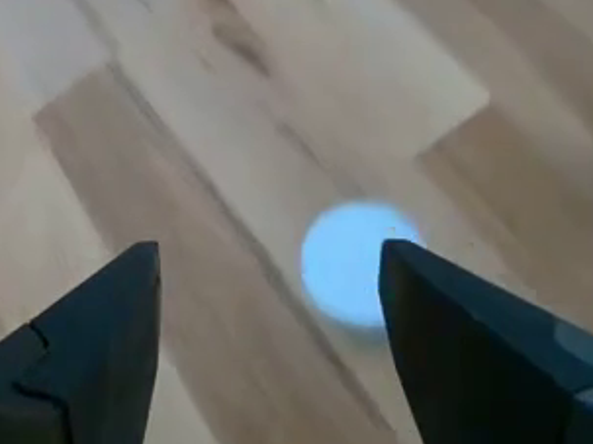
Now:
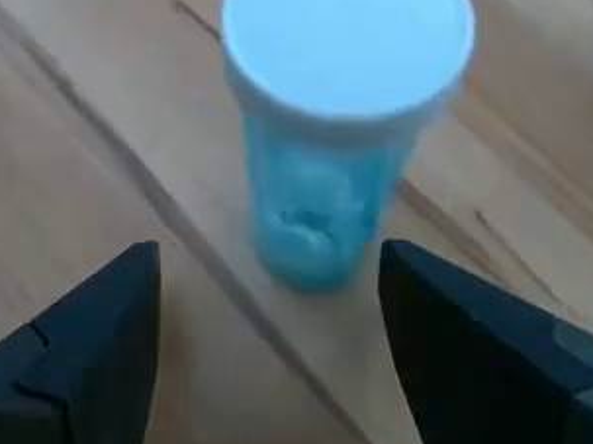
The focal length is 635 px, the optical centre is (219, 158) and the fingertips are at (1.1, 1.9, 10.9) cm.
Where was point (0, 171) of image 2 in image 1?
[174, 250]
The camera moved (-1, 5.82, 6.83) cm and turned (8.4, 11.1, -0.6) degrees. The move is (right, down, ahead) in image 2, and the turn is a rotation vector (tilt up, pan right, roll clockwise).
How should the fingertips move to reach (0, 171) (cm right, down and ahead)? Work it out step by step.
Match in image 1: (174, 250)
Lens distortion: small
Without the rotation = (174, 250) rotated by (-8.4, -11.1, 0.6) degrees = (42, 352)
Disparity in y = 352 - 171 = 181 px
Pixels from centre = 352 - 158 = 194 px
Depth = (focal length · move down - pixels from centre · move ahead) / disparity = (635 · 5.82 - 194 · 6.83) / 181 = (3695.7 - 1325.02) / 181 = 2370.68 / 181 = 13.1 cm
Right of the camera = (x - centre x) · depth / focal length = (0 - 219) · 13.1 / 635 = -4.5 cm
Down from the camera = (y - centre y) · depth / focal length = (171 - 158) · 13.1 / 635 = 0.3 cm
From the fingertips = (right, down, depth) - fingertips = (-4.5, 0.3, 13.1) - (1.1, 1.9, 10.9) = (-5.6, -1.6, 2.2) cm
Is that point where the fingertips would close? no
